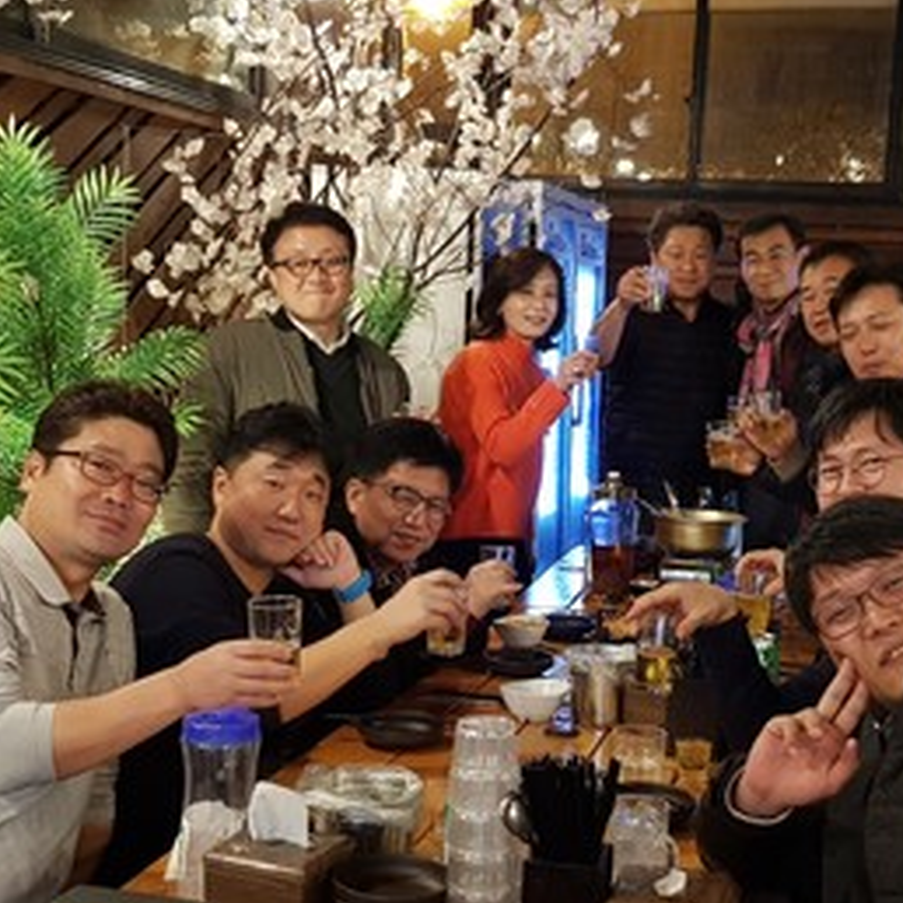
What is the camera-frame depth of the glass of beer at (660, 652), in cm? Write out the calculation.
Edges: (661, 612), (655, 690)
Physical size across the view ≈ 11.7 cm
Size in the image = √((661 - 655)² + (690 - 612)²) = 78 px
Focal length ≈ 1580 px
Distance from the camera = focal length · physical size / size in the image = 1580 · 11.7 / 78 = 237.0 cm
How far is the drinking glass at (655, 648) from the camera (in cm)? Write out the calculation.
Edges: (661, 612), (655, 690)
Physical size across the view ≈ 11.7 cm
Size in the image = √((661 - 655)² + (690 - 612)²) = 78 px
Distance from the camera = focal length · physical size / size in the image = 1580 · 11.7 / 78 = 237.0 cm
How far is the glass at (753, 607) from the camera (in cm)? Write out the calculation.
Edges: (756, 571), (759, 637)
Physical size across the view ≈ 11.1 cm
Size in the image = √((759 - 756)² + (637 - 571)²) = 66 px
Distance from the camera = focal length · physical size / size in the image = 1580 · 11.1 / 66 = 265.7 cm
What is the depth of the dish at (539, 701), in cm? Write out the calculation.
Edges: (499, 691), (569, 691)
Physical size across the view ≈ 11.7 cm
Size in the image = 569 - 499 = 70 px
Distance from the camera = focal length · physical size / size in the image = 1580 · 11.7 / 70 = 264.1 cm
